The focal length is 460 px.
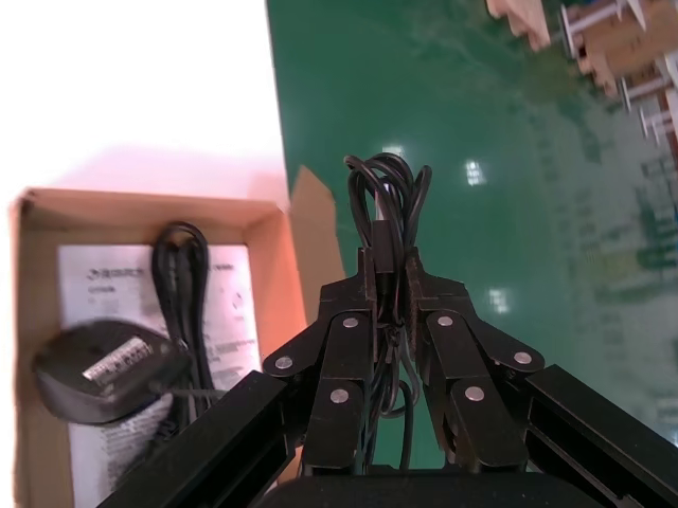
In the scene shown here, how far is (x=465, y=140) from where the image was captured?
7.416 feet

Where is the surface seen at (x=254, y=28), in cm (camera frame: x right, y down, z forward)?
(-9.0, -24.2, 50.0)

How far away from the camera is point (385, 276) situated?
0.148 meters

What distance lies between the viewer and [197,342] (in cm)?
37.2

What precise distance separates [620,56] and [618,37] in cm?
16.4

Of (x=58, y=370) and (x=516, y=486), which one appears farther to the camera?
(x=58, y=370)

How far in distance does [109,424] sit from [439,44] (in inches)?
95.32

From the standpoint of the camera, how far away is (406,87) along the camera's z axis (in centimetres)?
202.0

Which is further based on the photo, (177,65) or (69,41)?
(177,65)

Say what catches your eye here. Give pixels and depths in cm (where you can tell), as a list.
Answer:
- box [146,199]: 32.6 cm
- coiled cable [388,185]
- mouse [101,372]: 29.3 cm

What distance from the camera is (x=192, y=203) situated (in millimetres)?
348

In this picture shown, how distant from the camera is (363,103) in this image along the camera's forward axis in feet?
5.854

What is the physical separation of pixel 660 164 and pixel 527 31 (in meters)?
2.371

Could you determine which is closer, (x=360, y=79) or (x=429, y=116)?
(x=360, y=79)

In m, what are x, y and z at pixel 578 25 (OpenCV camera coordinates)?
(1.946, -1.851, 3.651)

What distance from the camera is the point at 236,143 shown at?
454mm

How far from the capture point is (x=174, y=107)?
41.1 cm

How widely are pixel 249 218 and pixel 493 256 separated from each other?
1886 millimetres
